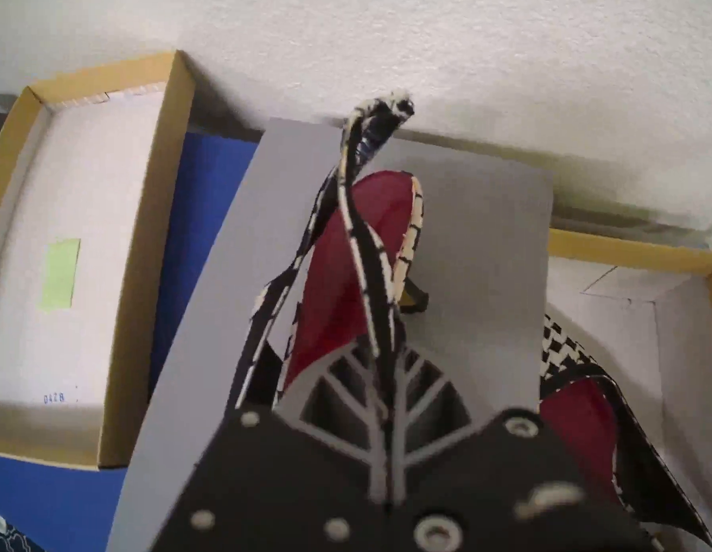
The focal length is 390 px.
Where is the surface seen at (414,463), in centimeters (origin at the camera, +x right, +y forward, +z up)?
(1.1, 7.2, -3.5)

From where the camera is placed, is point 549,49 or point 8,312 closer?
point 549,49

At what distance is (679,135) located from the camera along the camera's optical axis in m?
0.233

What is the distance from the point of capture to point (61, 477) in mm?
208

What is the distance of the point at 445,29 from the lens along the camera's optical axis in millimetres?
210

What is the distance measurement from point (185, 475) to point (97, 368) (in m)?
0.097

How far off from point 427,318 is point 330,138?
123 millimetres

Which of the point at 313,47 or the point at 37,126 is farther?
the point at 37,126

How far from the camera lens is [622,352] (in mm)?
292

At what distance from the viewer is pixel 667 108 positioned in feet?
0.708

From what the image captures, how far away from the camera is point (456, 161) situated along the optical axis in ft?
0.728

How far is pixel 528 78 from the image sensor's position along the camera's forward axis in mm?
228

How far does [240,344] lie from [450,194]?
0.455 ft

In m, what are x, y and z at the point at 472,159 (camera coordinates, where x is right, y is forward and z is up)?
(0.069, 0.221, 0.069)

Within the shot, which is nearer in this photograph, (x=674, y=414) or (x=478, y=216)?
(x=478, y=216)

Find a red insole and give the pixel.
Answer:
[330,296]

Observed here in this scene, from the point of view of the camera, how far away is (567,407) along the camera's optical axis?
0.886ft

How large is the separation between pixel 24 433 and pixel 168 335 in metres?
0.113
